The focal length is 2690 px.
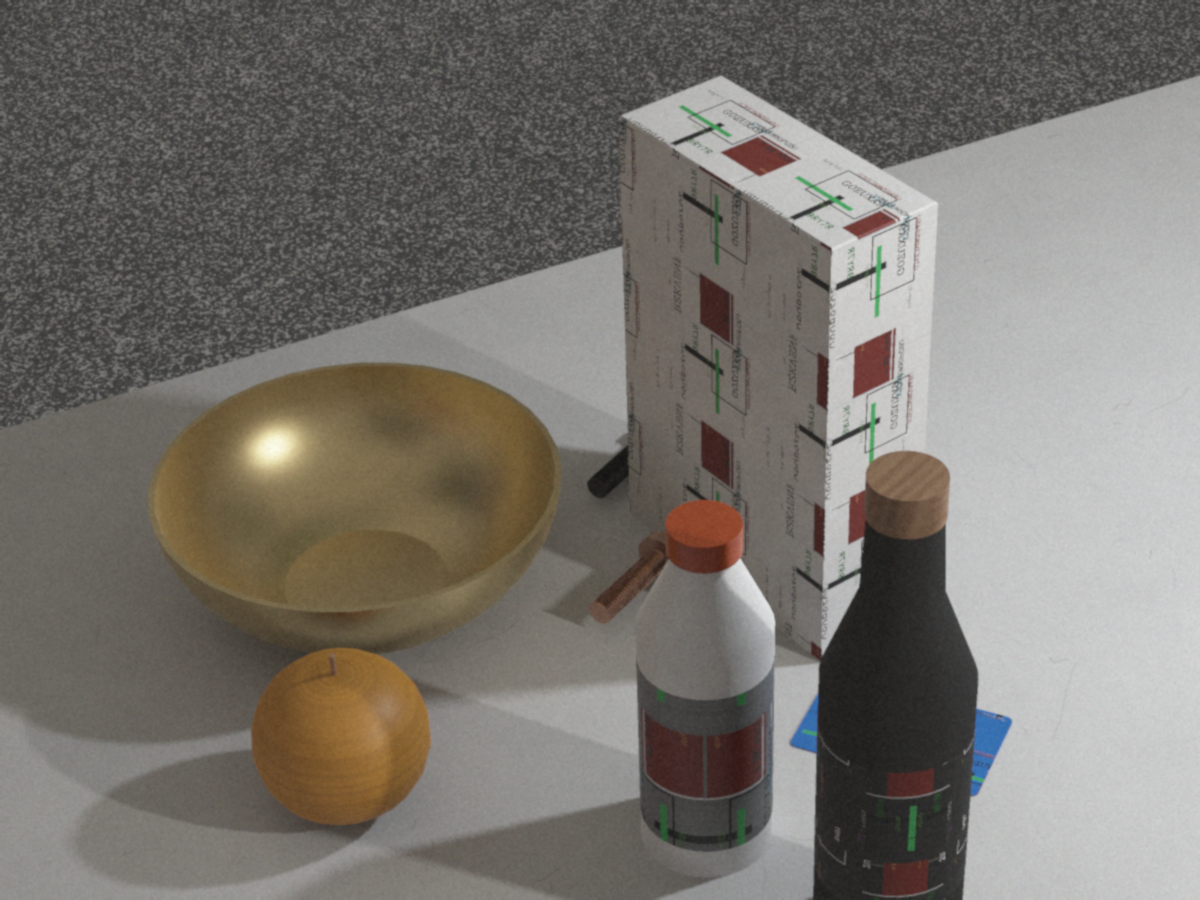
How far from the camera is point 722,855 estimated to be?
1112 millimetres

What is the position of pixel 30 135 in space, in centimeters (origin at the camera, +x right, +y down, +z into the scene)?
(-63.5, -35.1, 299.8)

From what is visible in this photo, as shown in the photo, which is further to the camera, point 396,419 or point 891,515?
point 396,419

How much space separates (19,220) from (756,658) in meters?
1.95

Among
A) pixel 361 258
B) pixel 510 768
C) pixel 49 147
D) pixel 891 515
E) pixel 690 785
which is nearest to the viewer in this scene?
pixel 891 515

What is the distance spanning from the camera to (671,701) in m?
1.07

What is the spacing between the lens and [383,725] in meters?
1.11

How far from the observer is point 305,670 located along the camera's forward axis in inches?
44.39

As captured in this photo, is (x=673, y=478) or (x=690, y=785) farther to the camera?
(x=673, y=478)

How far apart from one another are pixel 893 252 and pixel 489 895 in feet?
1.03

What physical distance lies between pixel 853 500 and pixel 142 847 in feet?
1.12

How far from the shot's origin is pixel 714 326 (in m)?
1.19

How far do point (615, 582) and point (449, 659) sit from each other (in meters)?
0.09

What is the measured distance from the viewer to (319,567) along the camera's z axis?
1286 mm

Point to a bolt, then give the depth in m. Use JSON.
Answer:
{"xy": [632, 579], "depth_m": 1.252}

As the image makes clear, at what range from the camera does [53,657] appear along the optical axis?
4.083 ft

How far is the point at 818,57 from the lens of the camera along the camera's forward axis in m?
3.09

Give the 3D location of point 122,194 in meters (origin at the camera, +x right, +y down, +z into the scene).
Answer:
(-0.513, -0.275, 2.889)

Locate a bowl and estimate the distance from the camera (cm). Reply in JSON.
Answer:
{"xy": [356, 504], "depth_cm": 131.8}
